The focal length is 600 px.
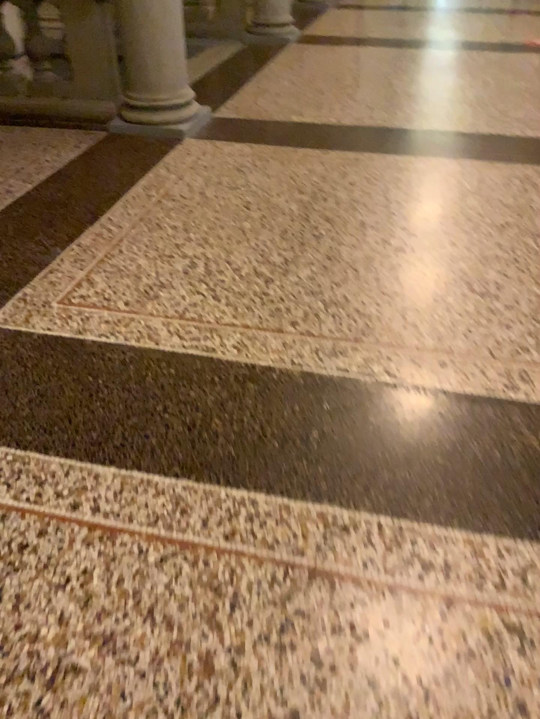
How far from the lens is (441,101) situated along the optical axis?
190 inches

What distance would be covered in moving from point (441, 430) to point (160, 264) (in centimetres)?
142

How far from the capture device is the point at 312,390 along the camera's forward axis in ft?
6.29

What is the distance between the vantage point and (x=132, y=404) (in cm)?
186

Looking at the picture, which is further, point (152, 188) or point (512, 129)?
point (512, 129)

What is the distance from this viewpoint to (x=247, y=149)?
3854 mm

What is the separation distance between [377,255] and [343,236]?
9.4 inches

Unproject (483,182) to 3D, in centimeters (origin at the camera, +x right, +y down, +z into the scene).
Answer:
(122, -96, 340)

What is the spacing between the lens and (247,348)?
2.09 m

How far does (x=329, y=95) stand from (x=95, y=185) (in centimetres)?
249

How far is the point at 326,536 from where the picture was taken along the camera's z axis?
1.47 m

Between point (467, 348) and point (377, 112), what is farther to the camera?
point (377, 112)

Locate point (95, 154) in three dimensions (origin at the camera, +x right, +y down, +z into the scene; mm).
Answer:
(-1085, -1238, 3758)

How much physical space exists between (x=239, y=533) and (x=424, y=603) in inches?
18.0

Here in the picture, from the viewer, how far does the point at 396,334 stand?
2.18 meters

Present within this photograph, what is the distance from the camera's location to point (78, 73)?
402 centimetres

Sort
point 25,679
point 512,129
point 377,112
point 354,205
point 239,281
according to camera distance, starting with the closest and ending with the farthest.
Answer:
point 25,679
point 239,281
point 354,205
point 512,129
point 377,112

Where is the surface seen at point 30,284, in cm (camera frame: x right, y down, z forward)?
(-98, -28, 246)

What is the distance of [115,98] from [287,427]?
312cm

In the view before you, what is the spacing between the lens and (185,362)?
2.03 metres

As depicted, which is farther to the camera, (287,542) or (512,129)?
(512,129)

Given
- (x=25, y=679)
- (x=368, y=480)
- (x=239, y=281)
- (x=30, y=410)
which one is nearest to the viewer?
(x=25, y=679)

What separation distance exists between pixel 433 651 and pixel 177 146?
3405 millimetres
